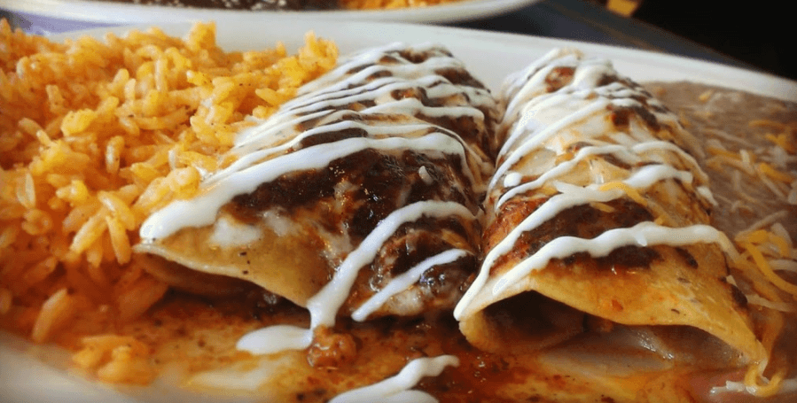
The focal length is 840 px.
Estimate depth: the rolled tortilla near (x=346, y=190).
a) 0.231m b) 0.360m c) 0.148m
c
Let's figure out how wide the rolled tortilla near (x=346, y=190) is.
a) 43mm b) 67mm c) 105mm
a
